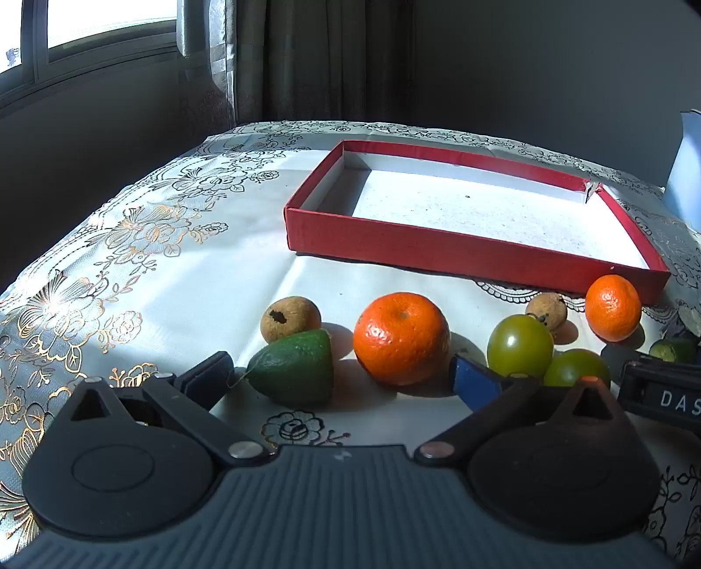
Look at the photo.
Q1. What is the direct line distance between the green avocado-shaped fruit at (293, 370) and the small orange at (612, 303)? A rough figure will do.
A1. roughly 19 cm

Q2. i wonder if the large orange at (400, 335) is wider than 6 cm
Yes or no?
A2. No.

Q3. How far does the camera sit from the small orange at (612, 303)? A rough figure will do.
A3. The camera is 15 cm from the small orange at (612, 303).

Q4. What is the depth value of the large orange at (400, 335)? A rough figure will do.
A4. Its depth is about 13 cm.

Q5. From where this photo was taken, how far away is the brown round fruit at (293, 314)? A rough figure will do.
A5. The depth is 15 cm.

